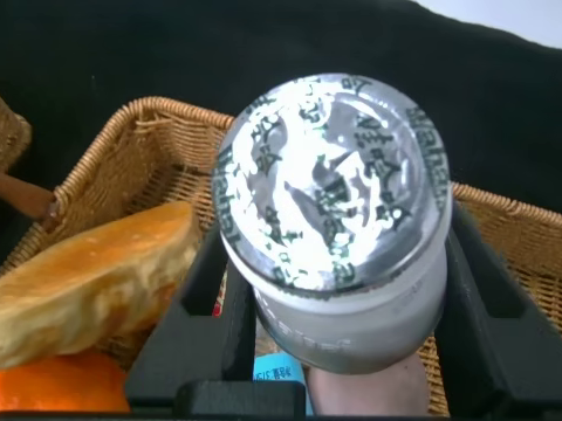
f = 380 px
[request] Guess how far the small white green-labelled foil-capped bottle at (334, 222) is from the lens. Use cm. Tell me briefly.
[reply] The small white green-labelled foil-capped bottle at (334, 222) lies at roughly 6.0 cm from the camera.
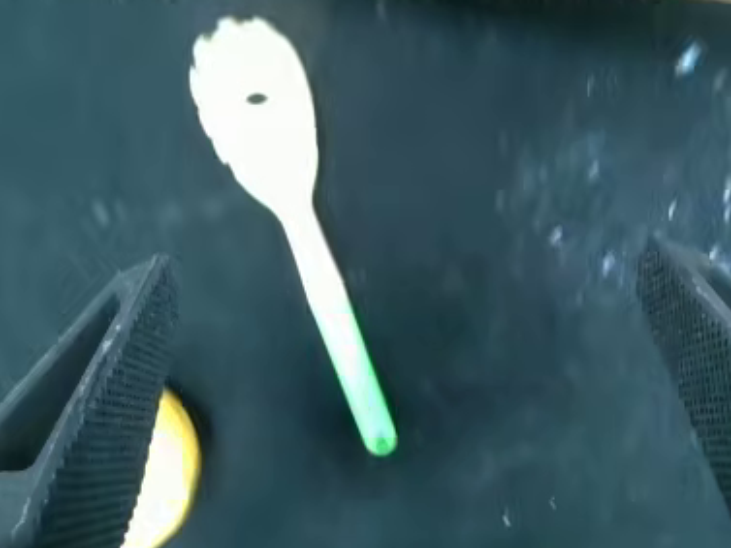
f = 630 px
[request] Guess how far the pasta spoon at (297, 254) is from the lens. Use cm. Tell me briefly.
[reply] The pasta spoon at (297, 254) lies at roughly 23.6 cm from the camera.
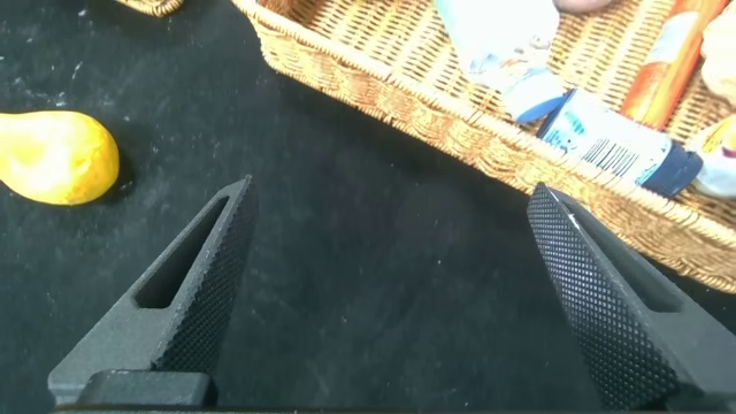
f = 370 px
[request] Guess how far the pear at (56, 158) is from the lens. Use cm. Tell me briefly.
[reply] The pear at (56, 158) lies at roughly 25.1 cm from the camera.
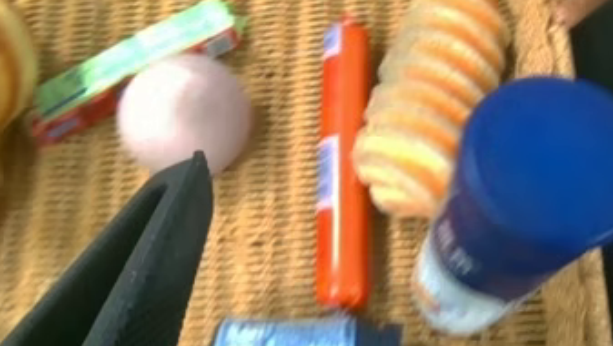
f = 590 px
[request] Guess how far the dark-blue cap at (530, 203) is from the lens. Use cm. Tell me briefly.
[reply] The dark-blue cap at (530, 203) lies at roughly 14.5 cm from the camera.
